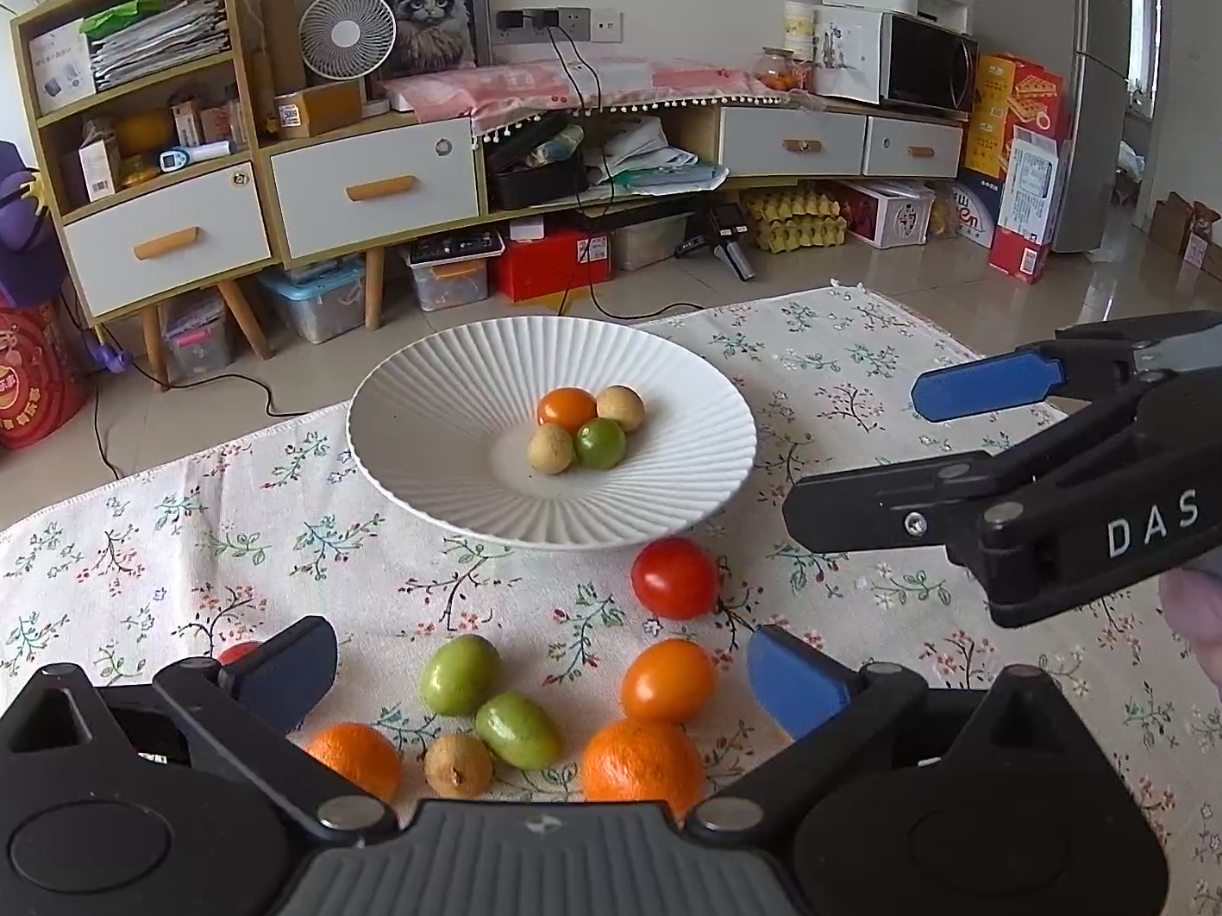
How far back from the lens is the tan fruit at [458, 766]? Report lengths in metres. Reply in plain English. The tan fruit at [458, 766] lies at roughly 0.206 m from the camera.
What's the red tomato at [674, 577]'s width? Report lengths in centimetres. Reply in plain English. The red tomato at [674, 577] has a width of 3.6 cm.
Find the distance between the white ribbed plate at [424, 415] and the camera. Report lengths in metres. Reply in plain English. From the viewpoint of this photo, the white ribbed plate at [424, 415] is 0.345 m away.
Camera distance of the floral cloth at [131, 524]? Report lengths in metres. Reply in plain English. From the viewpoint of this photo, the floral cloth at [131, 524] is 0.337 m away.
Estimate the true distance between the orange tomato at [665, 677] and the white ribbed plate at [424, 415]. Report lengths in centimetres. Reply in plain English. distance from the orange tomato at [665, 677] to the white ribbed plate at [424, 415] is roughly 19.5 cm
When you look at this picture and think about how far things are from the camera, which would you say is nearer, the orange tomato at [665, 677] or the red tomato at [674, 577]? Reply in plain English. Checking the orange tomato at [665, 677] against the red tomato at [674, 577], the one with less depth is the orange tomato.
